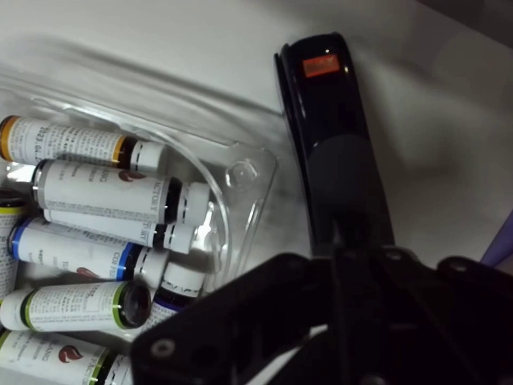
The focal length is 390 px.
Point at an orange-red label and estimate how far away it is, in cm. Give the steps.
Location: (324, 64)
Opposite edges: (304, 69), (338, 61)
Size in pixels = √((338 − 304)² + (69 − 61)²) = 35 px
True size ≈ 1.5 cm
Depth = focal length × true size ÷ size in pixels = 390 × 1.5 ÷ 35 = 16.7 cm
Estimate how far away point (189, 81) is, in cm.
21.3
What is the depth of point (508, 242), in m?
0.238
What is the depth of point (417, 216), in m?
0.233
